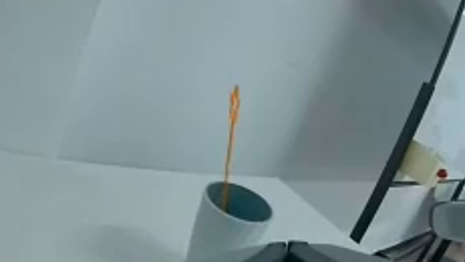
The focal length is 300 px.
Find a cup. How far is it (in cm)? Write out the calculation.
Pixel: (228, 230)
Edge pixels: (196, 216), (264, 233)
Size in pixels = √((264 - 196)² + (233 - 216)²) = 70 px
Physical size ≈ 7.1 cm
Depth = focal length × physical size / size in pixels = 300 × 7.1 / 70 = 30.4 cm
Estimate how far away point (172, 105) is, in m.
0.71
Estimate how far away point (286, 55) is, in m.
0.87
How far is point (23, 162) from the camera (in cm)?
36.5
